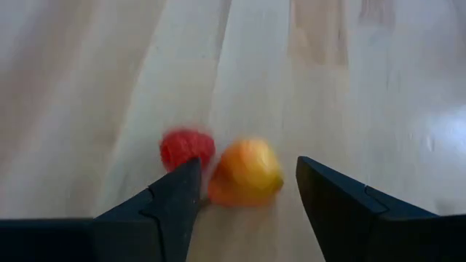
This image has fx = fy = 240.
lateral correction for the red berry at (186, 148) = left
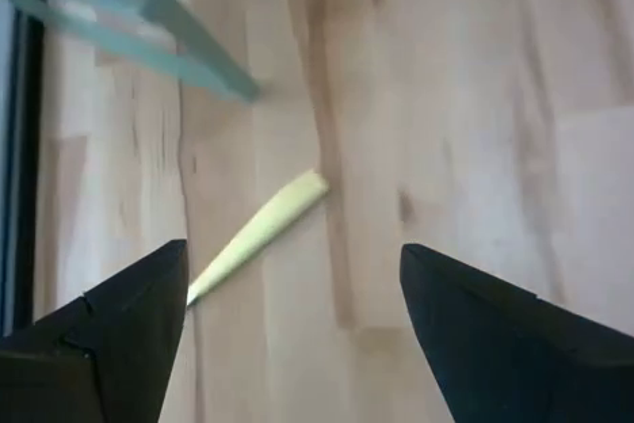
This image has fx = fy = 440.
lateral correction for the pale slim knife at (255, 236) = left
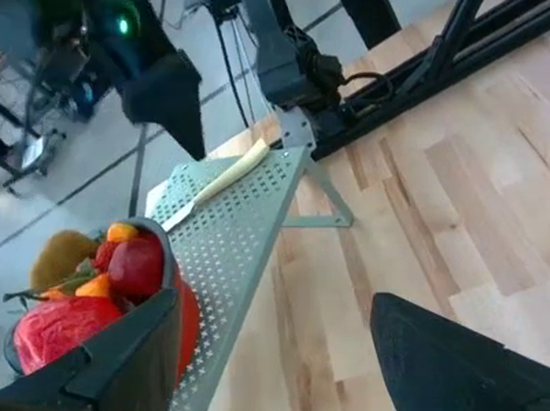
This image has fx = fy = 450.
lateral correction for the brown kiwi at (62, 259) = left
